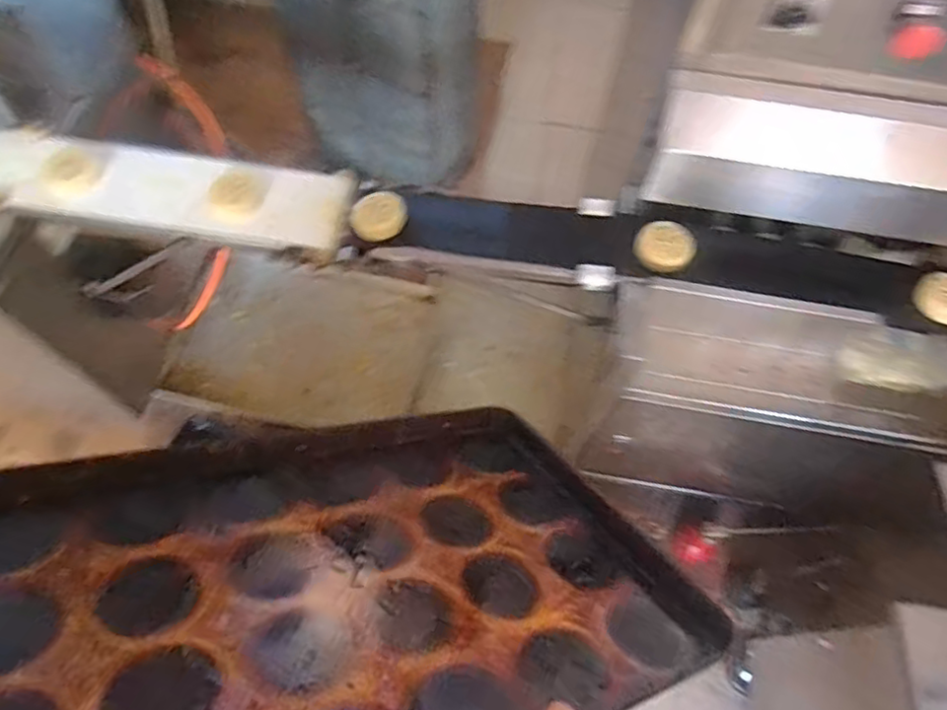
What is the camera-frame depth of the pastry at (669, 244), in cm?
88.3
